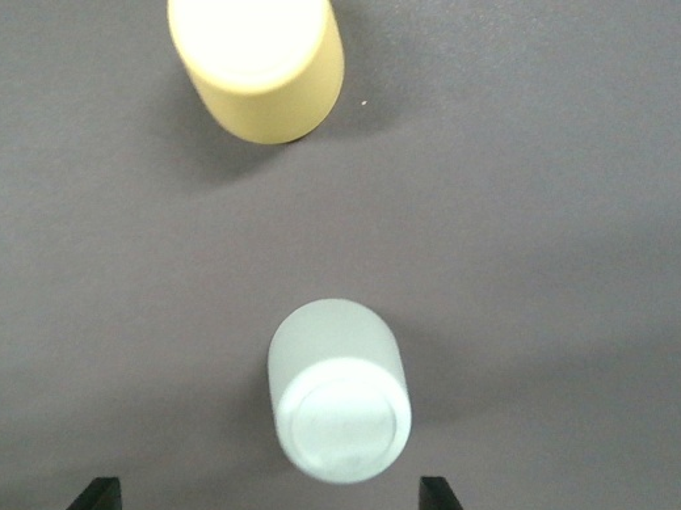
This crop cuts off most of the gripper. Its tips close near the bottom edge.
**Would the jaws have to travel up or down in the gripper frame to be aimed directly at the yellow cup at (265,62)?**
up

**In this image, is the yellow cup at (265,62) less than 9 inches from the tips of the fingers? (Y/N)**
Y

